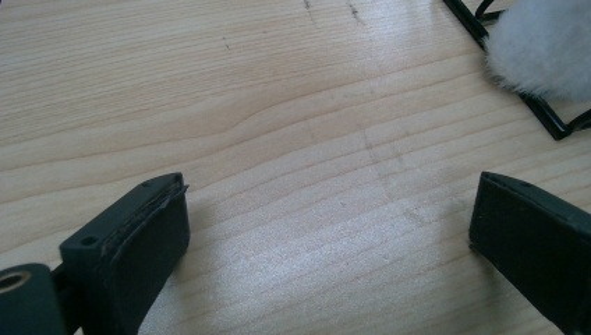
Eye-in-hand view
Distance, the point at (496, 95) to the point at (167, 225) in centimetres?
13.4
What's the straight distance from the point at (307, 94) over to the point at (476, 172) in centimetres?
7.2
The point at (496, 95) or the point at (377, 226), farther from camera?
point at (496, 95)
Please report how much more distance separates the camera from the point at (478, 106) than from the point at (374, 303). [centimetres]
3.0
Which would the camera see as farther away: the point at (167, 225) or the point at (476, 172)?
point at (476, 172)
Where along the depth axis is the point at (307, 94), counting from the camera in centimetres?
12.7
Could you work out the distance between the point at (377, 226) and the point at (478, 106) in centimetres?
6.8
